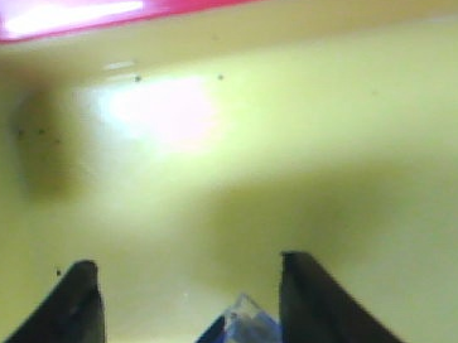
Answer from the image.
Could you estimate how far the yellow tray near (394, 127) is from the fingertips of the gripper? No need to be exact. -> approx. 0.07 m
